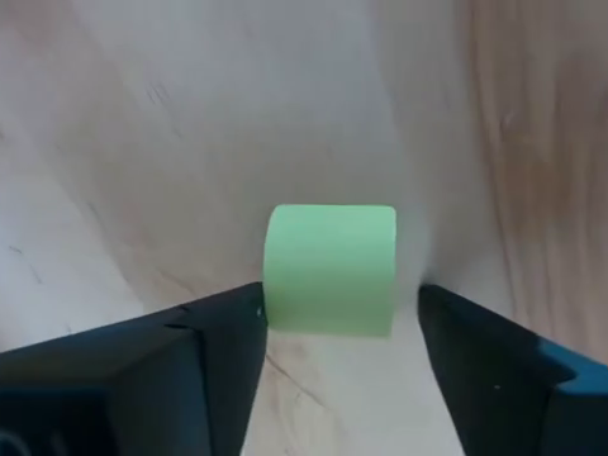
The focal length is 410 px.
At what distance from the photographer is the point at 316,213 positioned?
0.300 feet

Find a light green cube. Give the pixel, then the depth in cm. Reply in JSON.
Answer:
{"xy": [331, 269], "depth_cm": 8.6}

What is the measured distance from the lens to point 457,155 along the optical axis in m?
0.08

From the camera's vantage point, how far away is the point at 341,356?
0.372ft

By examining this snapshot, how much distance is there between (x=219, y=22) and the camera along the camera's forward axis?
80 mm

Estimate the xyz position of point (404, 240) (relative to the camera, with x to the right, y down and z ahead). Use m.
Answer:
(0.023, 0.003, 0.094)

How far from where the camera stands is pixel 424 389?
114mm

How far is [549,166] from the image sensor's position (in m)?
0.08

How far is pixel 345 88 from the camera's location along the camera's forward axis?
0.08m

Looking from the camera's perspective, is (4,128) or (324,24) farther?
(4,128)

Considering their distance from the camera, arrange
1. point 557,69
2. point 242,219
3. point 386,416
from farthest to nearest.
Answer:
1. point 386,416
2. point 242,219
3. point 557,69

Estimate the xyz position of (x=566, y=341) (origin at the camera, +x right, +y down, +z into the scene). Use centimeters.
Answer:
(6.4, 2.8, 9.9)

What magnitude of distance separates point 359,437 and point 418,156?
0.301 feet

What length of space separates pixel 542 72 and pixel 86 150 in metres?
0.10

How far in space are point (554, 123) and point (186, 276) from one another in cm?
9.2

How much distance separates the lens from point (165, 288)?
113 millimetres

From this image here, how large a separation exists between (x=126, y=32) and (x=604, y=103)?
94 millimetres

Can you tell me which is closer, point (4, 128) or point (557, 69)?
point (557, 69)
